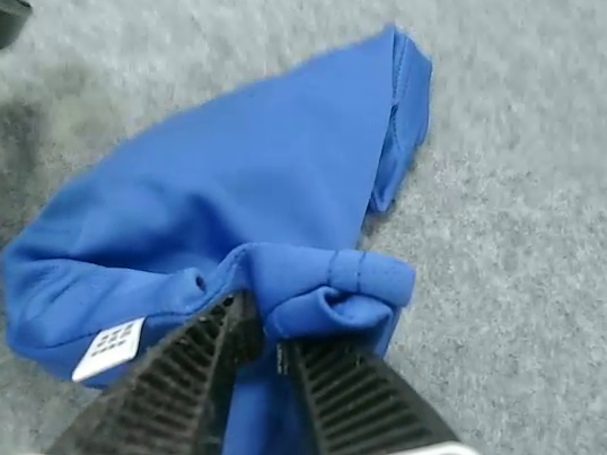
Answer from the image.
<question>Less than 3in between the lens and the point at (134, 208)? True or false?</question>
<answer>false</answer>
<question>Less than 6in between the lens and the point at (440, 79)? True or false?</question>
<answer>false</answer>
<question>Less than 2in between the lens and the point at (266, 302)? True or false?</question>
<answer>false</answer>
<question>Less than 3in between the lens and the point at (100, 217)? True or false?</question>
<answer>false</answer>
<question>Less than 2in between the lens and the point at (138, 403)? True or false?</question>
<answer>false</answer>
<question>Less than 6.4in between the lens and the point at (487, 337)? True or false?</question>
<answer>false</answer>
